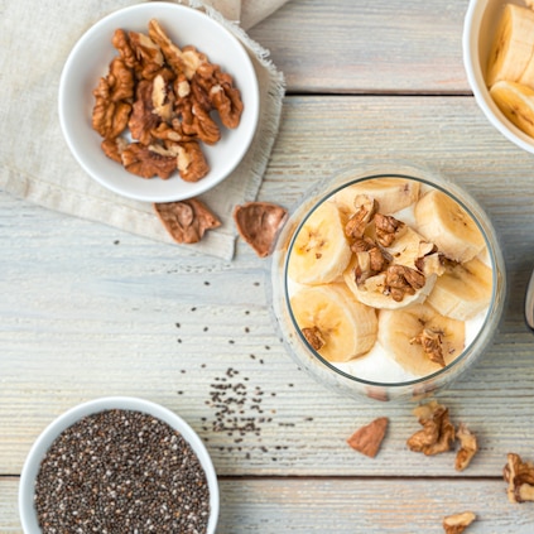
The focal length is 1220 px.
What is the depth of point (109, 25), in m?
0.487
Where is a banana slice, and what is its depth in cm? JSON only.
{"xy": [384, 284], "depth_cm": 44.0}
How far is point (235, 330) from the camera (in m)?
0.511
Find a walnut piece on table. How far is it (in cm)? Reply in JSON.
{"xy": [186, 220], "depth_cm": 50.3}
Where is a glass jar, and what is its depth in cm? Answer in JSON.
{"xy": [378, 304], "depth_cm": 44.4}
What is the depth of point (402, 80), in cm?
50.7
